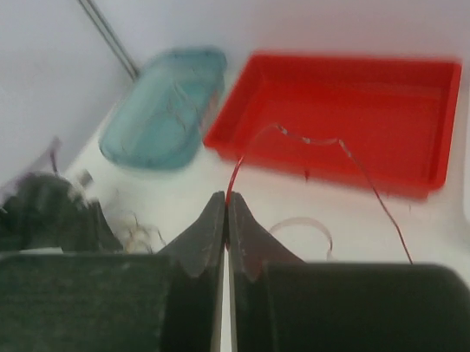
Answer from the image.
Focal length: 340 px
Question: What is the length of the red plastic tray at (x=389, y=107) at its widest or tallest, whichever is longer (inches)? Answer in JSON.
Answer: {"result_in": 17.0}

Question: Depth of the red plastic tray at (x=389, y=107) from the viewer (inches)? Answer in JSON.
Answer: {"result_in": 26.5}

